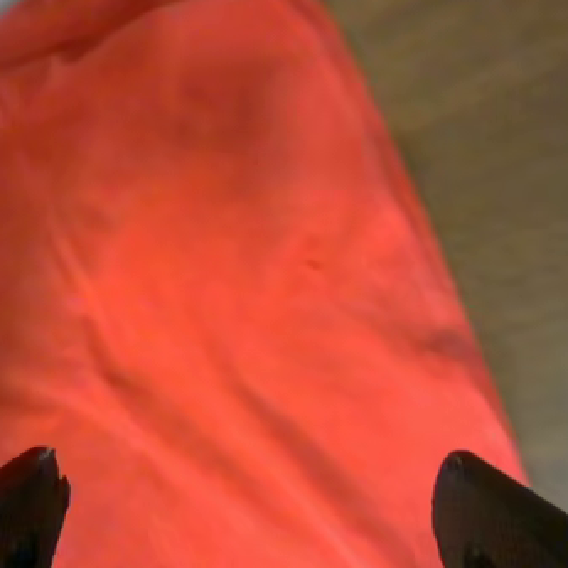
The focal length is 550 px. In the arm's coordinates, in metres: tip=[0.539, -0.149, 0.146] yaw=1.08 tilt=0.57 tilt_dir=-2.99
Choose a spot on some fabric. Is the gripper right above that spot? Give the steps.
Fabric: at (105, 268)
Where the gripper would land: (377, 364)
Error right in the picture: about -0.141 m
Error up in the picture: about 0.043 m
Picture right, in the arm's axes = (cos(yaw), sin(yaw)) = (cos(1.08), sin(1.08)) = (0.471, 0.882)
Picture up, in the arm's axes = (-sin(yaw), cos(yaw)) = (-0.882, 0.471)
Move = error right * picture right + error up * picture up = -0.141 * (0.471, 0.882) + 0.043 * (-0.882, 0.471) = (-0.104, -0.104) m
Goal = tip + move = (0.539, -0.149) + (-0.104, -0.104) = (0.435, -0.253) m
Distance to move = sqrt((-0.104)^2 + (-0.104)^2) = 0.147 m
Lined up (within 0.02 m)? 0.147 >= 0.02, so no
